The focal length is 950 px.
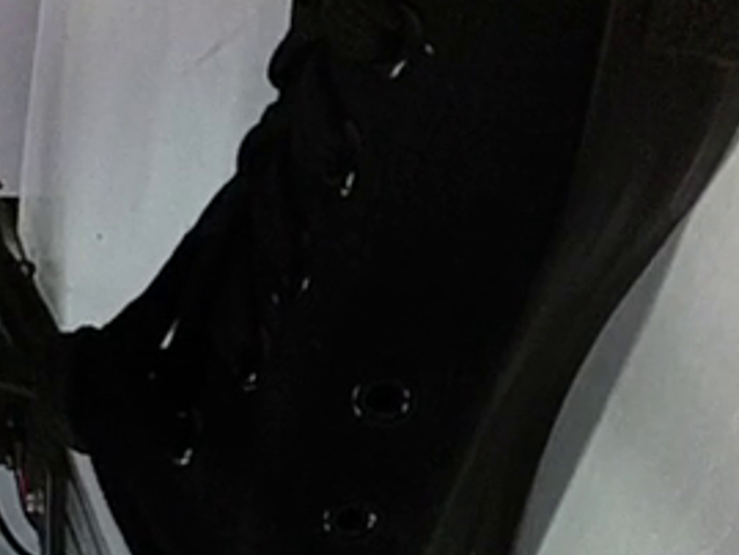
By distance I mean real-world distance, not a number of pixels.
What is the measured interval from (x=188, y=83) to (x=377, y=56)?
21.7 centimetres

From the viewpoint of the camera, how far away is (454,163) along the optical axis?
0.109 metres

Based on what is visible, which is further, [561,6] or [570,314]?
[570,314]

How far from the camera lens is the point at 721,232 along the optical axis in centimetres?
12.3

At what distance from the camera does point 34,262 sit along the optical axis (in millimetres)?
595

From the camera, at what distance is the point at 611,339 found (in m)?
0.141

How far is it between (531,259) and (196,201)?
0.690 feet

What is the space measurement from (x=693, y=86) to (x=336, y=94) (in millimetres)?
44

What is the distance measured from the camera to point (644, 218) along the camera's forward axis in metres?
0.121

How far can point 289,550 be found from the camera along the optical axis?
0.129m

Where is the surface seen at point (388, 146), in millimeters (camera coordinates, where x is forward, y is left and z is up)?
(112, -2, 15)

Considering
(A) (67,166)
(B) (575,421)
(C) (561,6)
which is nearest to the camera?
(C) (561,6)

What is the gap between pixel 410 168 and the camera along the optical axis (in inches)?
4.35

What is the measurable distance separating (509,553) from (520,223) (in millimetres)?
69

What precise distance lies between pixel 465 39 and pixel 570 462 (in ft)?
0.249

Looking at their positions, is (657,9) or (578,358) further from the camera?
(578,358)

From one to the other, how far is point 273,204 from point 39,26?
544 mm

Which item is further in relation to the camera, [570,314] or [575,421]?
[575,421]

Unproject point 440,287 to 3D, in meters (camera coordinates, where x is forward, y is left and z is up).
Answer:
(0.114, -0.009, -0.001)

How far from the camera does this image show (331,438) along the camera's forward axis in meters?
0.122

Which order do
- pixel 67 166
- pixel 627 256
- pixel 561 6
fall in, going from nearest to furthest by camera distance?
1. pixel 561 6
2. pixel 627 256
3. pixel 67 166

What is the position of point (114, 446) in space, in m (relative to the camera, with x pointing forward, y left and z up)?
(0.134, 0.038, -0.024)

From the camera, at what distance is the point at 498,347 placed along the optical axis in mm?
120
